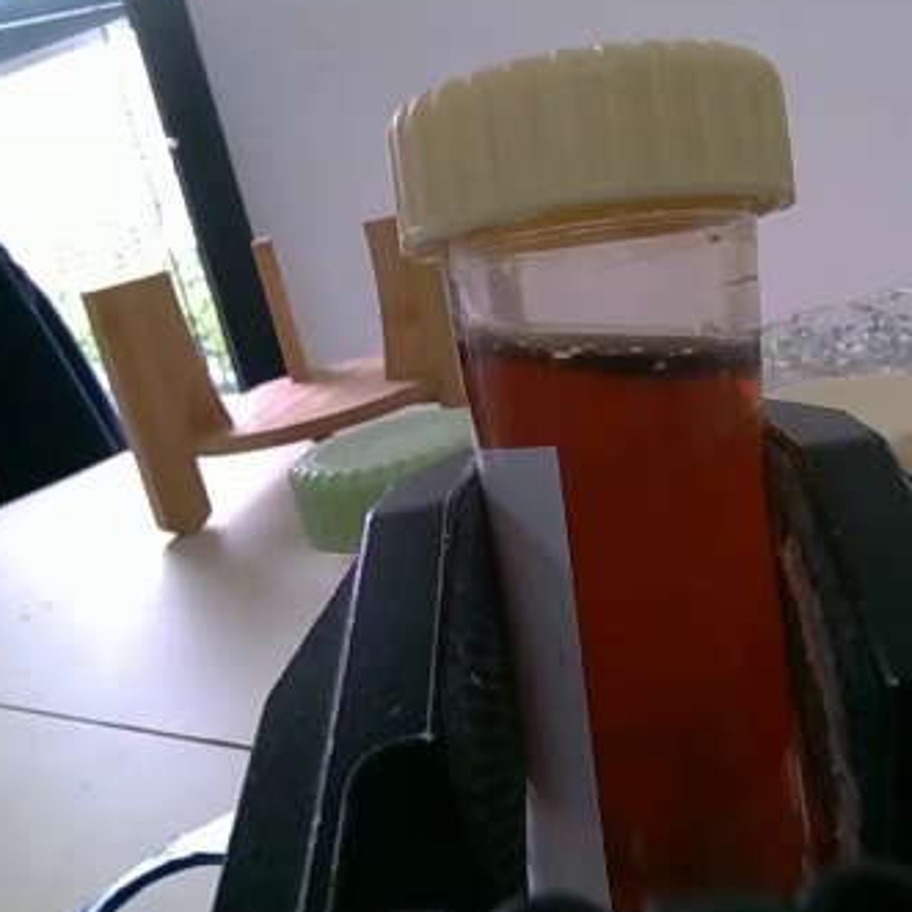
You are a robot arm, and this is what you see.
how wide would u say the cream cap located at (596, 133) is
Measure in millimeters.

Somewhere near 12 millimeters.

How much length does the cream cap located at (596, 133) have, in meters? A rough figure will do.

0.03 meters or so.

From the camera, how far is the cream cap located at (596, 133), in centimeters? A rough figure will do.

Around 8 centimeters.

